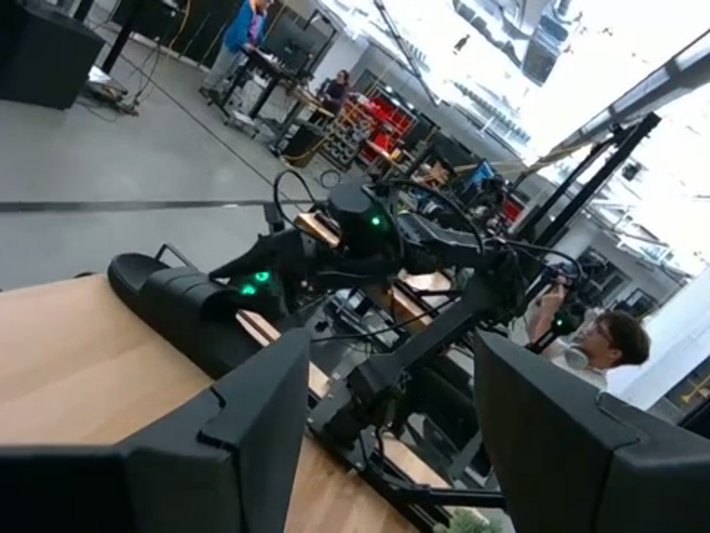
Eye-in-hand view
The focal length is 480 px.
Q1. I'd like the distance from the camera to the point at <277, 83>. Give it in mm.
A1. approx. 5790 millimetres

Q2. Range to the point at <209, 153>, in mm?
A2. approx. 4852 millimetres

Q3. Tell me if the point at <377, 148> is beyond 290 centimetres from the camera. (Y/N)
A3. Y

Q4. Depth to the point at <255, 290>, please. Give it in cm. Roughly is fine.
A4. approx. 58 centimetres

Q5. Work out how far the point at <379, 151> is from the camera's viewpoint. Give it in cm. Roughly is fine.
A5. approx. 550 centimetres

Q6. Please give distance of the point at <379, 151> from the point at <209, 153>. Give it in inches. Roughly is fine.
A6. approx. 74 inches

